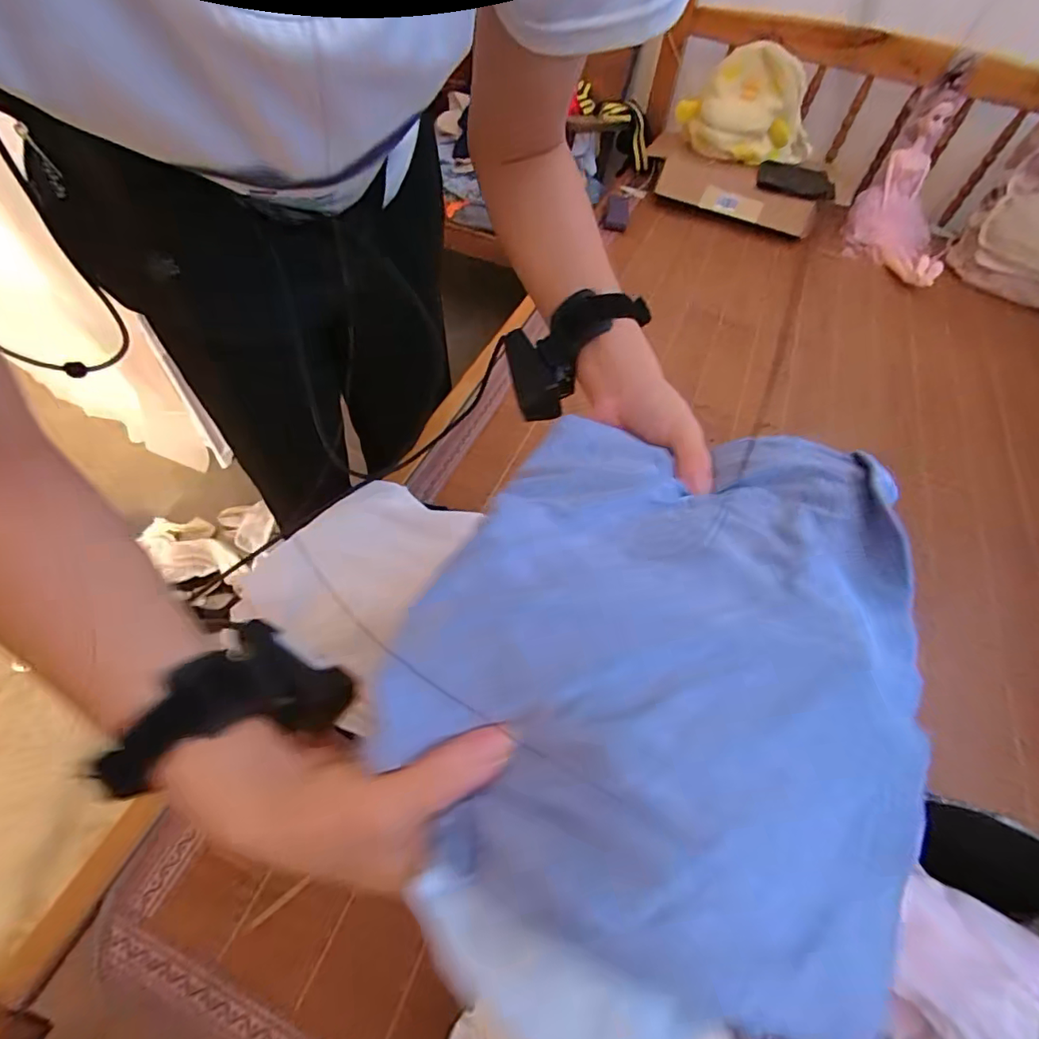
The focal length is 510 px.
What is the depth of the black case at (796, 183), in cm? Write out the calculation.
Opposite edges: (757, 173), (835, 189)
Actual size ≈ 18.2 cm
Size in pixels = √((835 - 757)² + (189 - 173)²) = 80 px
Depth = focal length · actual size / size in pixels = 510 · 18.2 / 80 = 116.0 cm
